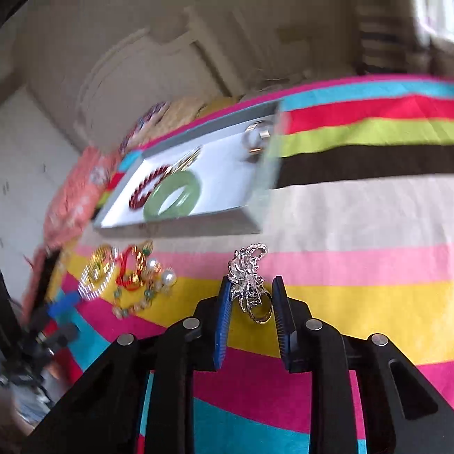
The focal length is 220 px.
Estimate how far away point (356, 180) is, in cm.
15.0
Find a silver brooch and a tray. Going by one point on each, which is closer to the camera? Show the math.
Silver brooch: pixel (247, 289), depth ≈ 12.5 cm
Tray: pixel (236, 180), depth ≈ 21.2 cm
Compare the depths: 12.5 < 21.2
Answer: silver brooch
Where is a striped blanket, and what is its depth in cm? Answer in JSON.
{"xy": [420, 254], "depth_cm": 9.9}
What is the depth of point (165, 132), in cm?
83.4
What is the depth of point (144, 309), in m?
0.171
